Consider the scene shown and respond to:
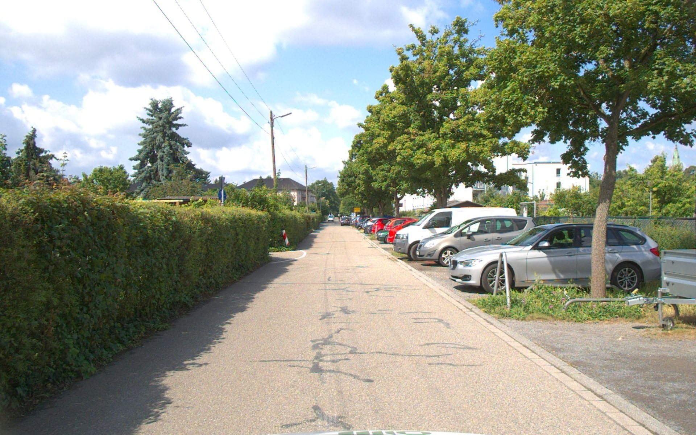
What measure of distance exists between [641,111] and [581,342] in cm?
631

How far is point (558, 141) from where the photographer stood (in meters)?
13.1

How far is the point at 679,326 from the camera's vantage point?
27.0 ft

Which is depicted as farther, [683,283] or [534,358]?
[683,283]

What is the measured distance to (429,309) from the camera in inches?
396

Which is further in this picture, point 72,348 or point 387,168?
point 387,168

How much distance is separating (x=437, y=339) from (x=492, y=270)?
192 inches

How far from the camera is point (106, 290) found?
20.0 ft

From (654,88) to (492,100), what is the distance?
3127 millimetres

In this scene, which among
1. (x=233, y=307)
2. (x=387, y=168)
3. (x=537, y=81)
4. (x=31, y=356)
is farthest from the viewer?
(x=387, y=168)

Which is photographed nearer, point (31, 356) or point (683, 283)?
point (31, 356)

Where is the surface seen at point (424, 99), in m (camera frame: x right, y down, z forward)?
(2.91, -4.48, 23.98)

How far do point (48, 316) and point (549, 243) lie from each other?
11363 mm

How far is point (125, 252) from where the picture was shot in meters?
6.75

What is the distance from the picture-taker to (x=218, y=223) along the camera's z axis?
11.9m

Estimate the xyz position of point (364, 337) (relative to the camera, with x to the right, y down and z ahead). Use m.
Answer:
(0.14, 1.55, 7.72)

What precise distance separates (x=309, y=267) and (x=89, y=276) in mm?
12751

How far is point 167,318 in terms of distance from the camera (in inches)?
340

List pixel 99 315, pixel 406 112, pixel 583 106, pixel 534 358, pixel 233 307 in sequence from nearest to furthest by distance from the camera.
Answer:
pixel 99 315, pixel 534 358, pixel 233 307, pixel 583 106, pixel 406 112

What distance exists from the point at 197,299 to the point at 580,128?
8.98 metres

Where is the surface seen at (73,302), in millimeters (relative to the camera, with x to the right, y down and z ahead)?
(-2593, 780, 5406)

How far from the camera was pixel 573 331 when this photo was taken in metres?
8.13

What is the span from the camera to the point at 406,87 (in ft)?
78.2
